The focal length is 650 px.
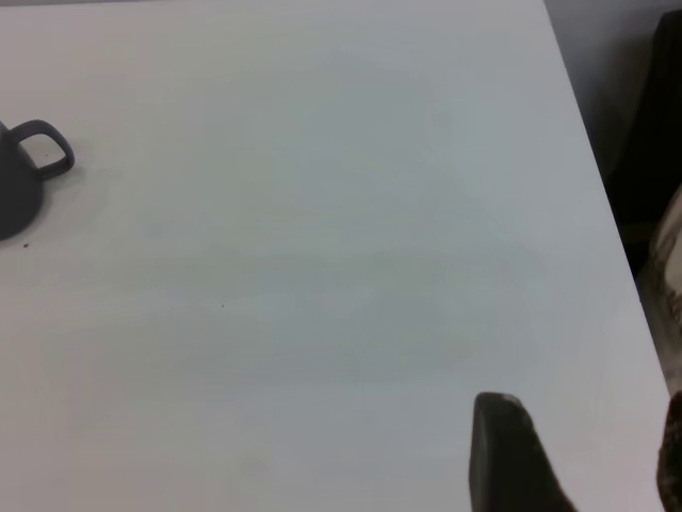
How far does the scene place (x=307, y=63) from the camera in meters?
0.668

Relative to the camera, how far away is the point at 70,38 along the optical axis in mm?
691

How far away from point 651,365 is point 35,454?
0.456 m

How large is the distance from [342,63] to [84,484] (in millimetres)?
454

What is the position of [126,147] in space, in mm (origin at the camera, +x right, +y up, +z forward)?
(-196, 107, 613)

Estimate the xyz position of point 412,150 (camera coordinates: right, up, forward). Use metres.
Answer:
(0.073, 0.103, 0.605)

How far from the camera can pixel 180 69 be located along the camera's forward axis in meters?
0.665

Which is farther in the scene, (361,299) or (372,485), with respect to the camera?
(361,299)

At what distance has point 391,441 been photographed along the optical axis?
1.530ft

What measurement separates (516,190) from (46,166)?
41.8cm

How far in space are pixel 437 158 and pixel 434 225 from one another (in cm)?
7.5

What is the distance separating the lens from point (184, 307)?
0.526 meters

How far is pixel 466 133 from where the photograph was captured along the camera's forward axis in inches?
24.20

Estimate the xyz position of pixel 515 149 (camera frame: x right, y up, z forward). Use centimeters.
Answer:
(16.7, 10.3, 60.3)

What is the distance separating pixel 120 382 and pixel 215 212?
166mm

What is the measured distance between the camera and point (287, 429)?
472 millimetres

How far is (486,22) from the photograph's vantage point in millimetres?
693

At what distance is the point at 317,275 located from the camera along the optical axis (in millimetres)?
538

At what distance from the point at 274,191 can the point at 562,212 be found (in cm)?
25.3

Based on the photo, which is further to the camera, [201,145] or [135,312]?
[201,145]

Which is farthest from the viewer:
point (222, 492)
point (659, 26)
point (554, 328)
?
point (659, 26)

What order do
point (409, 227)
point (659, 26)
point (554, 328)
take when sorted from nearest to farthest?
point (554, 328)
point (409, 227)
point (659, 26)

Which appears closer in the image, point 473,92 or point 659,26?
point 473,92
